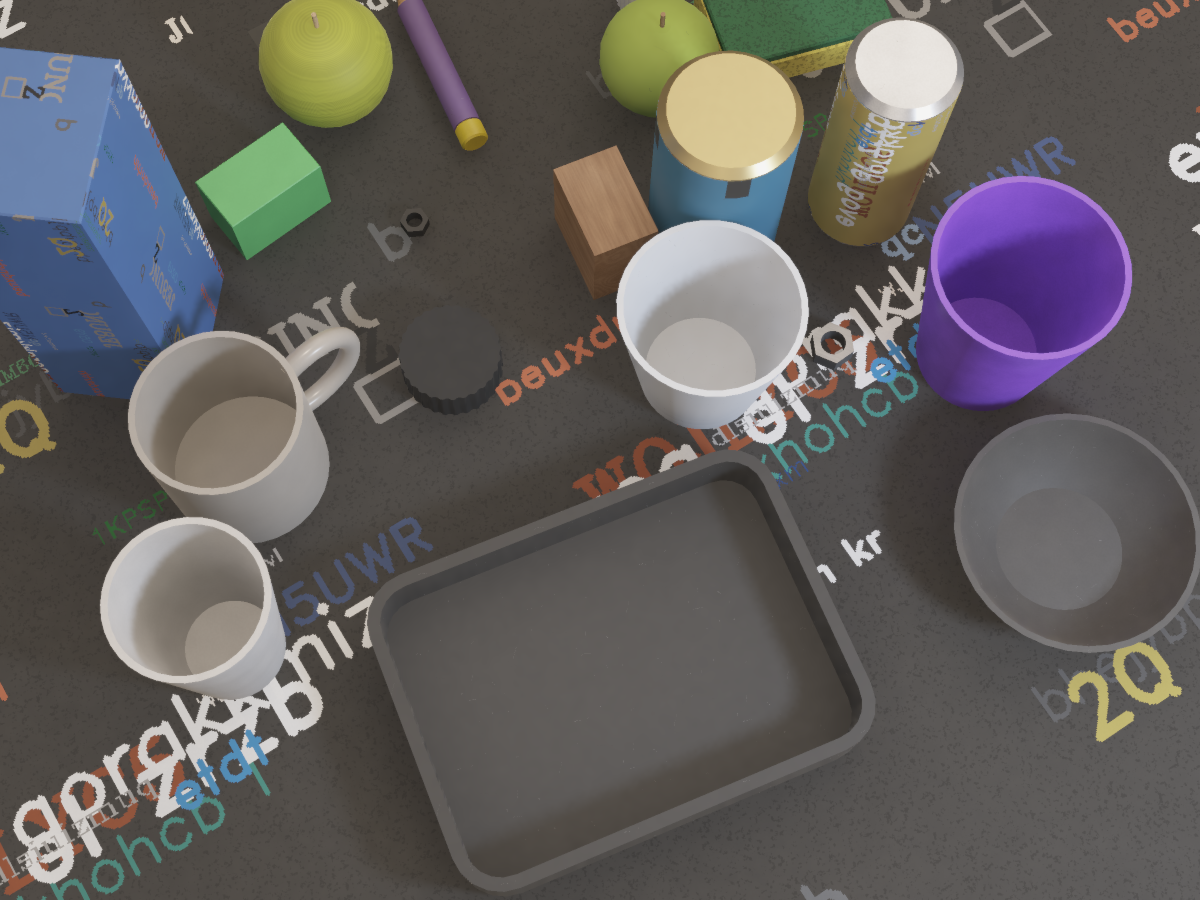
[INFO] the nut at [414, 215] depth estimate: 0.84 metres
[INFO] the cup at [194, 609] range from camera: 0.77 metres
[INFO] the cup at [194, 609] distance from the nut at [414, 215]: 0.23 metres
